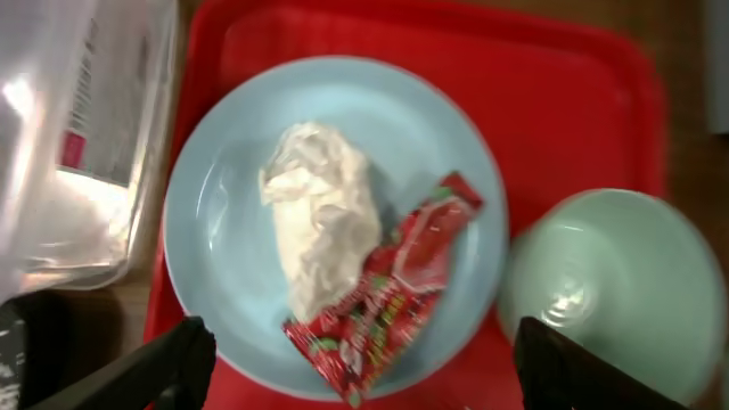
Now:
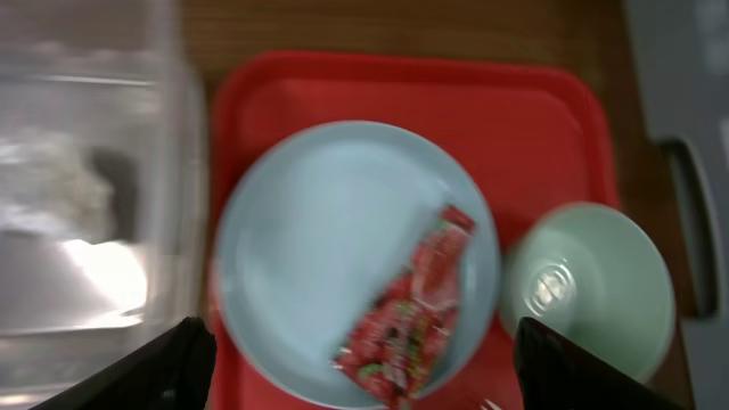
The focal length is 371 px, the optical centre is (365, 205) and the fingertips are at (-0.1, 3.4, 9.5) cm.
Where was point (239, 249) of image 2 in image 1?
[197, 190]
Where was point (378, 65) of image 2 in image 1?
[393, 2]
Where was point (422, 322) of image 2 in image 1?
[395, 303]
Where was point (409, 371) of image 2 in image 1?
[368, 356]
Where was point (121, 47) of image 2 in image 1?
out of view
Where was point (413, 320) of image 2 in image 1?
[386, 298]
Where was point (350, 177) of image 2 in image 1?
[341, 123]
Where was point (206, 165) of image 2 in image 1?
[174, 93]
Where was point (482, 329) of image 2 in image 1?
[472, 325]
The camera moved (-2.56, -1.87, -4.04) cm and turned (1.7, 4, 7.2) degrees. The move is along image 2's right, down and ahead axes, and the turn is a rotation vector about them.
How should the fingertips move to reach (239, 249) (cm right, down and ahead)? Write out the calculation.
Same point in image 1: (197, 190)
Lens distortion: small
Without the rotation = (197, 190) rotated by (-1.7, -4, -7.2) degrees = (165, 224)
Disparity in x = 165 − 239 = -74 px
Pixels from centre = 165 − 365 = -200 px
Depth = (focal length × move right − pixels from centre × move ahead) / disparity = (371 × (-2.56) − (-200) × (-4.04)) / (-74) = (-949.76 − 808) / (-74) = -1757.76 / (-74) = 23.8 cm
Right of the camera = (x − centre x) × depth / focal length = (239 − 365) × 23.8 / 371 = -8.1 cm
Down from the camera = (y − centre y) × depth / focal length = (249 − 205) × 23.8 / 371 = 2.8 cm
Offset = (right, down, depth) − fingertips = (-8.1, 2.8, 23.8) − (-0.1, 3.4, 9.5) = (-8.0, -0.6, 14.3) cm
If I closed now, would that point be between the fingertips? no
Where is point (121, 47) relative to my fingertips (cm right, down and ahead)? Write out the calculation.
Same point in image 1: out of view, so can't triangulate
Depth ≈ 23.9 cm
Right of the camera ≈ -16.0 cm
Down from the camera ≈ -10.4 cm
Offset = (right, down, depth) − fingertips = (-16.0, -10.4, 23.9) − (-0.1, 3.4, 9.5) = (-15.9, -13.8, 14.4) cm
If I closed now, would that point be between the fingertips? no
